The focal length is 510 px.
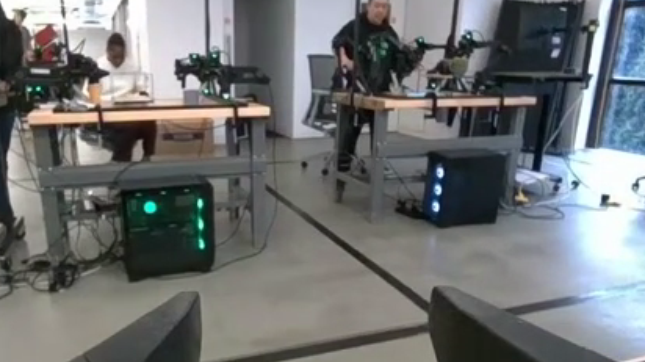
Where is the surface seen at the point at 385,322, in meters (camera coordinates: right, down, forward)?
(0.262, 0.601, 2.156)

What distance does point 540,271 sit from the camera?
274.8 centimetres

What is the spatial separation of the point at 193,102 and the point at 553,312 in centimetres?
206.3

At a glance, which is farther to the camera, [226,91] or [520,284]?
[226,91]

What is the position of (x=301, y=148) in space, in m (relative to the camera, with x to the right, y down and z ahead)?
(-0.254, -0.351, 5.614)

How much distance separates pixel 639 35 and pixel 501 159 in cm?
293.3

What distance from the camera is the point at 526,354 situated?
75mm

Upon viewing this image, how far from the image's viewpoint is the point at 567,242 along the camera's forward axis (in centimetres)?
322.1

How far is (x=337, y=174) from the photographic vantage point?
3.921 meters

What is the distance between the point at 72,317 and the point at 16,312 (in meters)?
0.270

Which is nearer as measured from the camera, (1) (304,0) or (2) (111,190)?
(2) (111,190)

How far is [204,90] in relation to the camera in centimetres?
298.8

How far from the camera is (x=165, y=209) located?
248.2cm

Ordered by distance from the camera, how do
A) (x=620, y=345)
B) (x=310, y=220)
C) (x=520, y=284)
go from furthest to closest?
(x=310, y=220) > (x=520, y=284) > (x=620, y=345)

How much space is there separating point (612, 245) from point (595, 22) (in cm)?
278.1

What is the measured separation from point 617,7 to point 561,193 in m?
2.357

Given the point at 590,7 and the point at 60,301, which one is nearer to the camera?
the point at 60,301

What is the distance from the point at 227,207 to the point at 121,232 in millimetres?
750

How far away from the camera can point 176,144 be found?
3.114m

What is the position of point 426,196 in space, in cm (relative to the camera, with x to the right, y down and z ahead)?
(68.5, 11.3, 352.4)

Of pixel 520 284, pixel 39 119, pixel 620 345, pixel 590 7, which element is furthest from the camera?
pixel 590 7

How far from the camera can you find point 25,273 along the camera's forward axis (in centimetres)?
247.0

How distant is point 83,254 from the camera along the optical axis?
2.651 m
